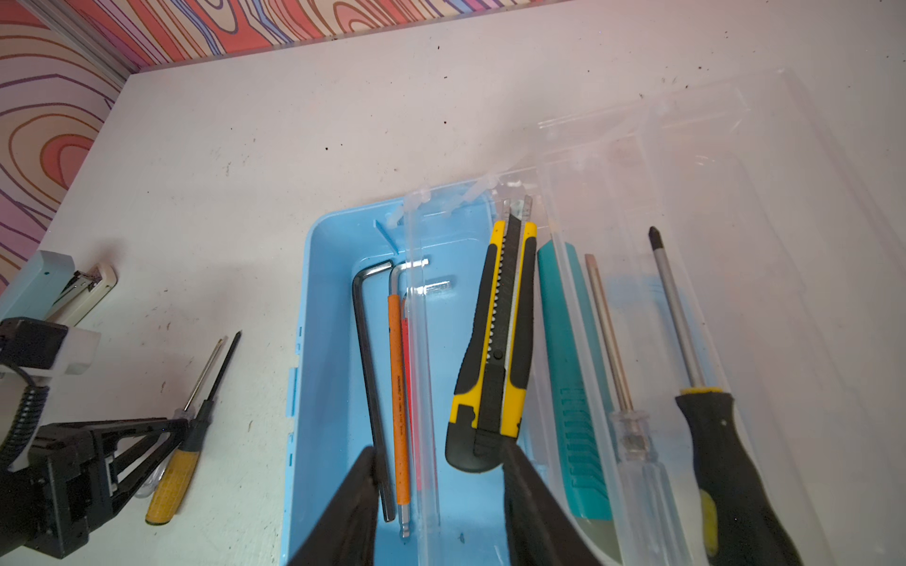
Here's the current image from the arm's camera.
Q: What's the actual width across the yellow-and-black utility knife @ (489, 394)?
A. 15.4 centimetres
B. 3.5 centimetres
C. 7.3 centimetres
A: B. 3.5 centimetres
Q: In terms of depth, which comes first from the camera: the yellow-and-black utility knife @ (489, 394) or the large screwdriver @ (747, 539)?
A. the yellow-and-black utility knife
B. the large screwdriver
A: B. the large screwdriver
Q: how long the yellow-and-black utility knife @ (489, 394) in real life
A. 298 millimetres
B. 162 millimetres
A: B. 162 millimetres
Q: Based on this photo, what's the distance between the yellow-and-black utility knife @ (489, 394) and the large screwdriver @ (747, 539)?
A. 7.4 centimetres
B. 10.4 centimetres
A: B. 10.4 centimetres
